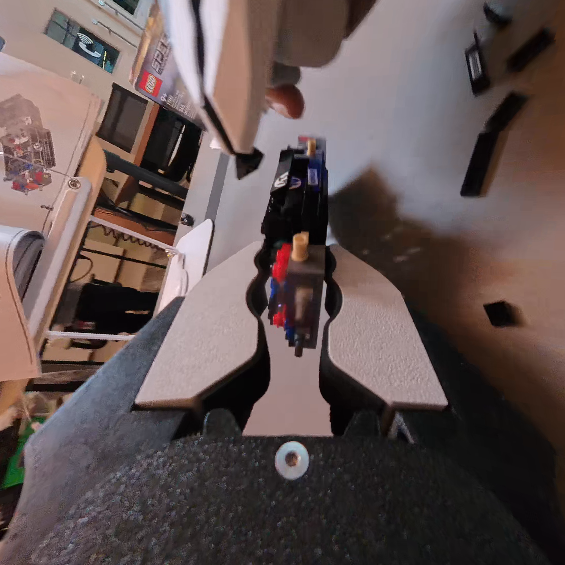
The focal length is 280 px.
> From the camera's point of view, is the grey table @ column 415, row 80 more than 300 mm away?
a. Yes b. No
b
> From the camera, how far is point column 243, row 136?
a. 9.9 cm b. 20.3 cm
a
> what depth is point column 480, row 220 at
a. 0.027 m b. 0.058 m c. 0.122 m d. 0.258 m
c
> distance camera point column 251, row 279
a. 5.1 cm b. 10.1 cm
b
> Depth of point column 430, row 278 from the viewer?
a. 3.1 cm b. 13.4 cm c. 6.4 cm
b
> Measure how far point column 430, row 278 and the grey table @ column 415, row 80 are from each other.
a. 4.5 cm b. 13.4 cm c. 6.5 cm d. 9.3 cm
b
